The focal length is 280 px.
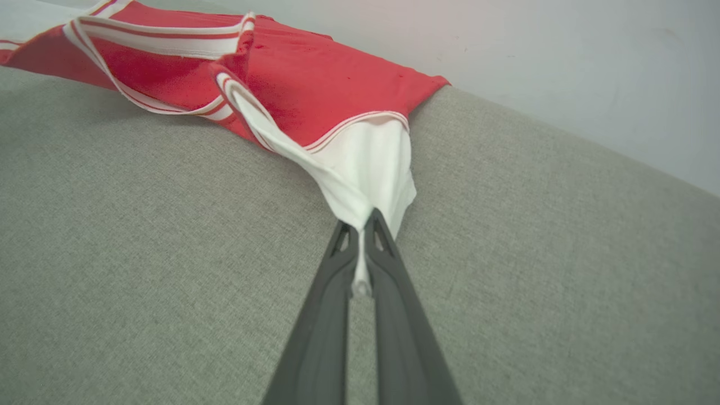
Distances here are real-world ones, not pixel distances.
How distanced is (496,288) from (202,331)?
7.16 inches

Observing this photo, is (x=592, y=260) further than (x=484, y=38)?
No

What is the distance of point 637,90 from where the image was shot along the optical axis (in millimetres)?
366

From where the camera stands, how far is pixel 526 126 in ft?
0.96

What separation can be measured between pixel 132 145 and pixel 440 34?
0.46 metres

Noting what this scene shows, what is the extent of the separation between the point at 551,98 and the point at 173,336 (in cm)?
55.3

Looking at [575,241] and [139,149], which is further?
[139,149]

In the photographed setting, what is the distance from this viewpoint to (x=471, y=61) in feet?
1.51

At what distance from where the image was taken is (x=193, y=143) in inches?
9.49

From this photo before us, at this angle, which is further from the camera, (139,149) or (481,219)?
(139,149)

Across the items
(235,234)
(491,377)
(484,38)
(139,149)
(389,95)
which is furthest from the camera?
(484,38)

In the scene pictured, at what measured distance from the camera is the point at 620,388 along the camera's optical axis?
148 mm

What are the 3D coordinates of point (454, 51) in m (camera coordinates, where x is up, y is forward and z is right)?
(0.254, 0.467, 0.162)

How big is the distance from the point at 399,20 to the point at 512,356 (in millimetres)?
520

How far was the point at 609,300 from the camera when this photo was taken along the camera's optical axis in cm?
17.7

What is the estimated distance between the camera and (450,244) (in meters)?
0.19

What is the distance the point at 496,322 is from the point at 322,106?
22.6cm

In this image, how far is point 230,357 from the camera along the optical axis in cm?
15.1

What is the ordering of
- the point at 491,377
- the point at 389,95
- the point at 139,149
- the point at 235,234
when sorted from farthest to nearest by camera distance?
the point at 389,95, the point at 139,149, the point at 235,234, the point at 491,377

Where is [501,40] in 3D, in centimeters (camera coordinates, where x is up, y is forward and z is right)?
(24.6, 41.8, 21.9)

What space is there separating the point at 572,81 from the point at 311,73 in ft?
1.27

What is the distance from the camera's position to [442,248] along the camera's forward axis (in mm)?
191

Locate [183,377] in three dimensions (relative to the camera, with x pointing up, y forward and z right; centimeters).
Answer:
(-9.6, 14.6, -9.6)
